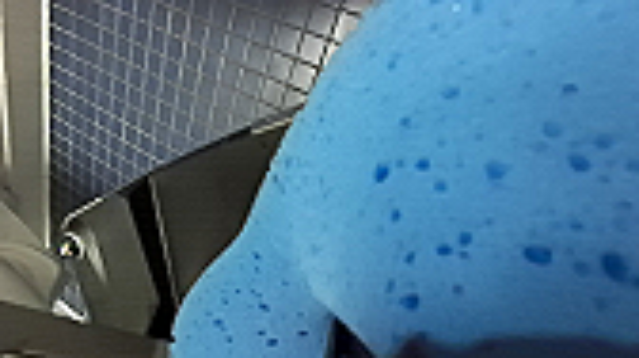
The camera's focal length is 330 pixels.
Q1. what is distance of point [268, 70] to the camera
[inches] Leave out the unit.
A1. 26.4

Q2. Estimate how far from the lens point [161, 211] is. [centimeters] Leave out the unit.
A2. 54.1

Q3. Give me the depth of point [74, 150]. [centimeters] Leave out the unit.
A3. 100.2

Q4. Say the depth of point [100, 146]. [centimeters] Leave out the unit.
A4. 94.3

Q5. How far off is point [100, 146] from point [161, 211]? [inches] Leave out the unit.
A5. 21.9

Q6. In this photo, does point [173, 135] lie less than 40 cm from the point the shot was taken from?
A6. No

